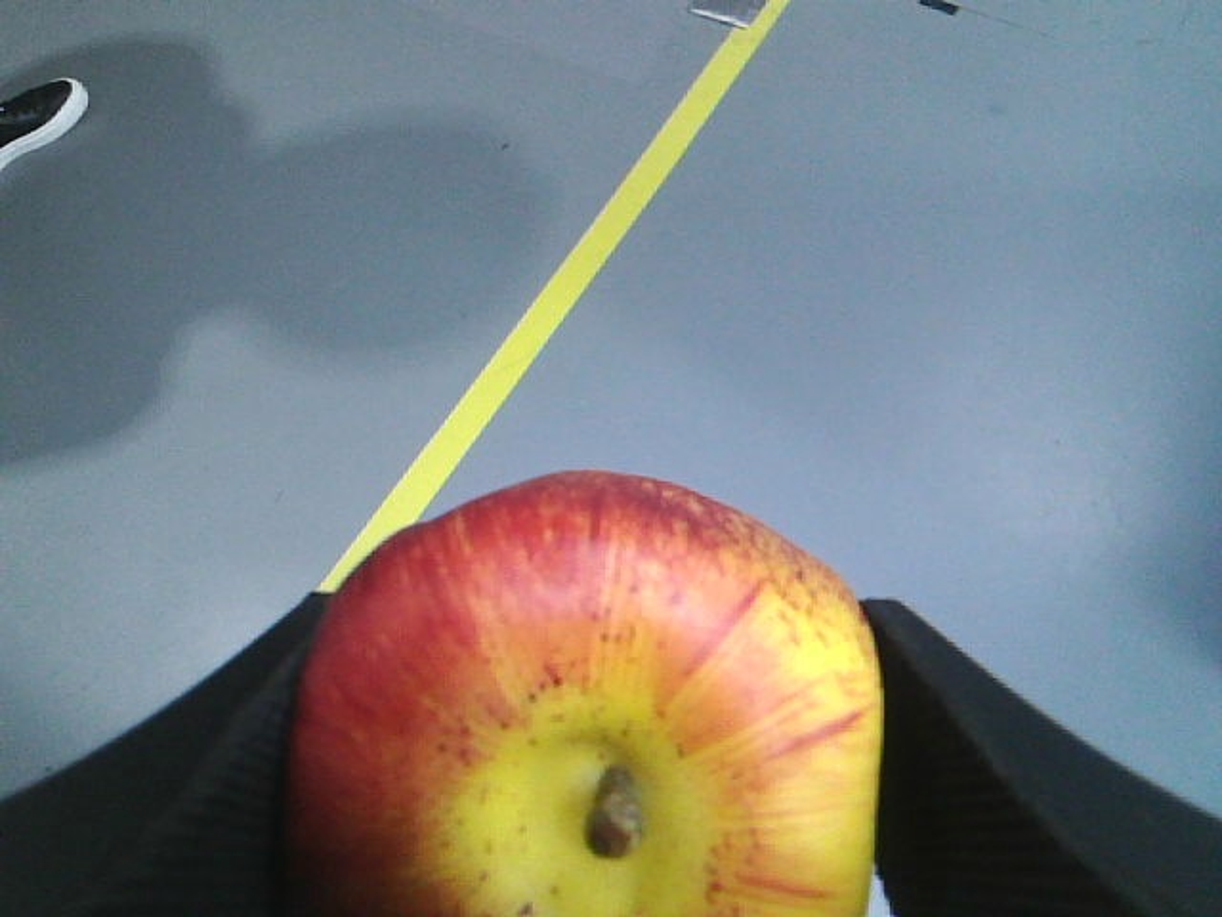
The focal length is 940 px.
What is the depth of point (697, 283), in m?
1.358
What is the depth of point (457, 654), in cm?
9.3
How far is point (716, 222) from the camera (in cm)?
140.4
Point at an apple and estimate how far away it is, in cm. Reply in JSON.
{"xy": [587, 698], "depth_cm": 9.3}
